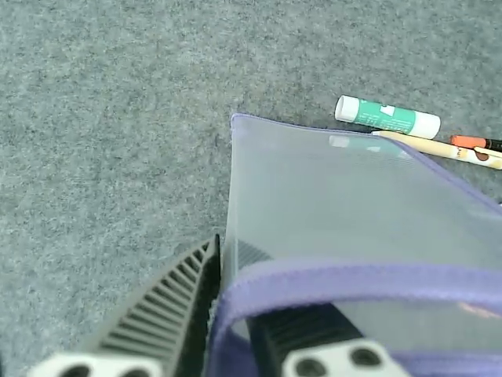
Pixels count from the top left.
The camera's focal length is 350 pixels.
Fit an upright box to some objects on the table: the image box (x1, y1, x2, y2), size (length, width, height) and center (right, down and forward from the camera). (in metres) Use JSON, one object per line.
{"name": "green white glue stick", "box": [335, 96, 441, 139], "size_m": [0.083, 0.019, 0.017], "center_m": [0.108, -0.055, 0.289]}

